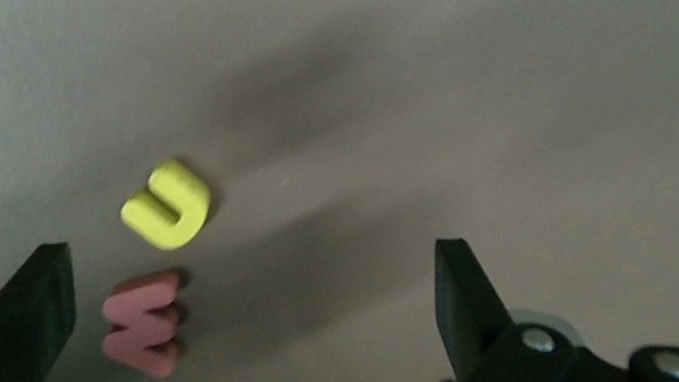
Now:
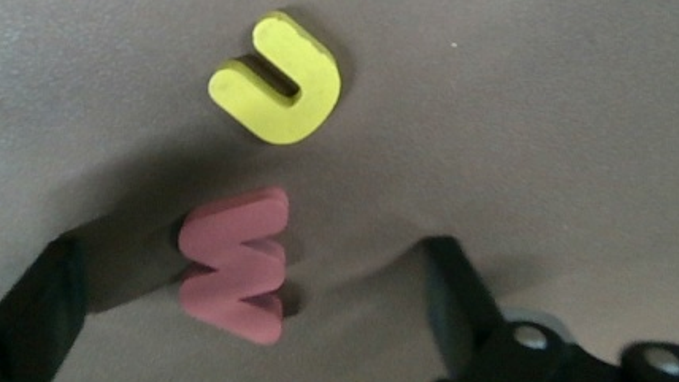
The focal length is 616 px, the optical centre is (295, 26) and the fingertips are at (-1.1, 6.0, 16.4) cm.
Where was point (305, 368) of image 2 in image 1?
out of view
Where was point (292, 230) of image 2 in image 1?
[179, 303]
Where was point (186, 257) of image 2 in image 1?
[107, 320]
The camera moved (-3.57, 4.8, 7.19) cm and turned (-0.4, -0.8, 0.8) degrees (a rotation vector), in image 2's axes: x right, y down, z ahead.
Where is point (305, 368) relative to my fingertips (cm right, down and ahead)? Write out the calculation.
Match in image 1: out of view, so can't triangulate
Depth by eye ≈ 15.1 cm
Right of the camera = (x - centre x) * depth / focal length = (305 - 295) * 15.1 / 616 = 0.2 cm
Down from the camera = (y - centre y) * depth / focal length = (368 - 26) * 15.1 / 616 = 8.4 cm
Offset = (right, down, depth) - fingertips = (0.2, 8.4, 15.1) - (-1.1, 6.0, 16.4) = (1.3, 2.4, -1.3) cm
Between the fingers? no
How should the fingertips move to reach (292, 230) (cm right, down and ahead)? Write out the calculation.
Match in image 1: (179, 303)
Lens distortion: small
Corrected for the turn = (179, 303) rotated by (0.4, 0.8, -0.8) degrees = (192, 299)
Shift in x = 192 - 292 = -100 px
Pixels from centre = 192 - 295 = -103 px
Depth = (focal length * move right - pixels from centre * move ahead) / shift = (616 * (-3.57) - (-103) * 7.19) / (-100) = (-2199.12 - (-740.57)) / (-100) = -1458.55 / (-100) = 14.6 cm
Right of the camera = (x - centre x) * depth / focal length = (292 - 295) * 14.6 / 616 = -0.1 cm
Down from the camera = (y - centre y) * depth / focal length = (230 - 26) * 14.6 / 616 = 4.8 cm
Offset = (right, down, depth) - fingertips = (-0.1, 4.8, 14.6) - (-1.1, 6.0, 16.4) = (1.0, -1.2, -1.8) cm
Between the fingers? maybe
